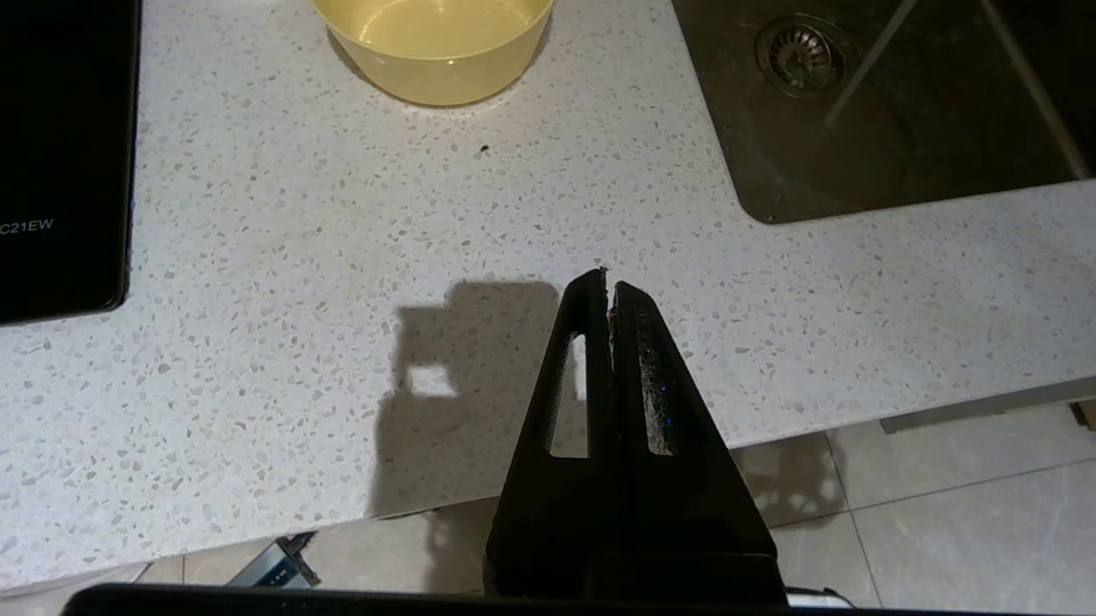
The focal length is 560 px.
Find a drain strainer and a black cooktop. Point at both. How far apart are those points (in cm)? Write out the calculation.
Drain strainer: at (805, 50), depth ~ 31.4 cm
Black cooktop: at (70, 39), depth ~ 28.6 cm
Difference across the image ~ 39.5 cm
Depth difference = 31.4 - 28.6 = 2.8 cm
Distance = sqrt(difference across the image**2 + depth difference**2) = sqrt(39.5**2 + 2.8**2) = 39.6 cm
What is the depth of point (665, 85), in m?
0.301
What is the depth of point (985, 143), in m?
0.297
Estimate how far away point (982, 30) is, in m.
0.325
